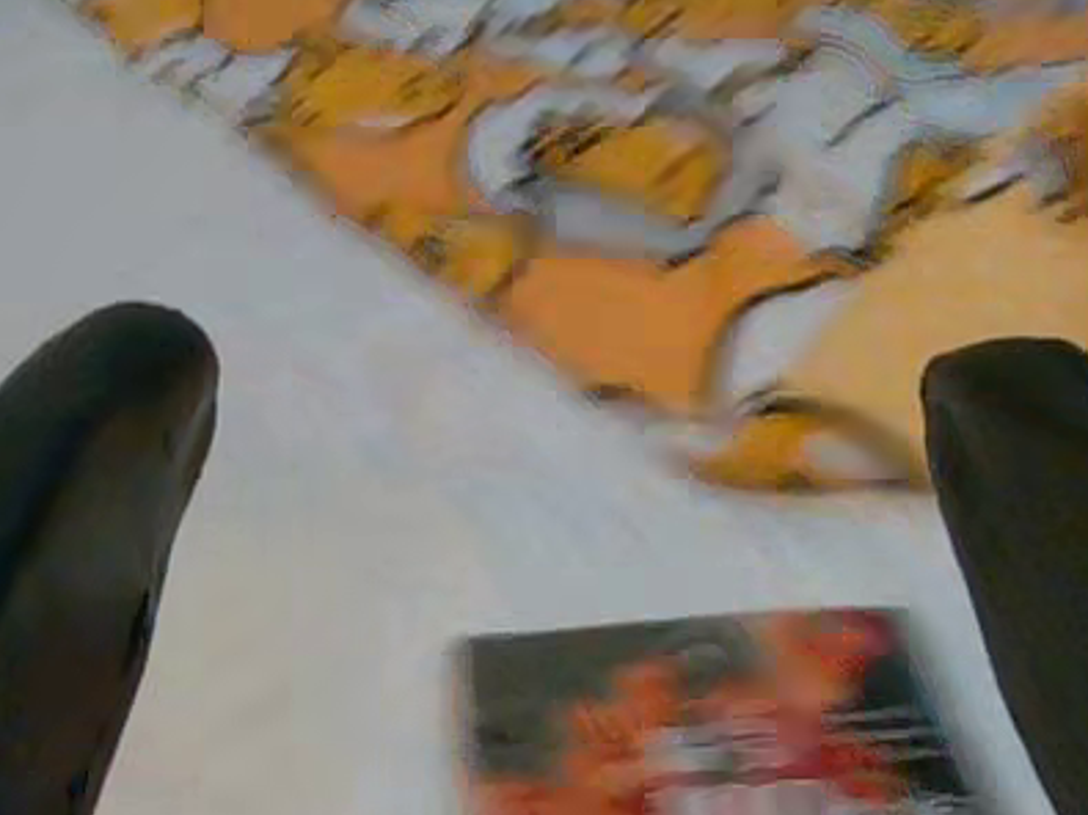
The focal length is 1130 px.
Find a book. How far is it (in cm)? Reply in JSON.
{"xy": [731, 786], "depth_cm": 29.8}
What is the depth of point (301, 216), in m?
0.59
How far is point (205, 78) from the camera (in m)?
0.75
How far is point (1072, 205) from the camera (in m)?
0.50
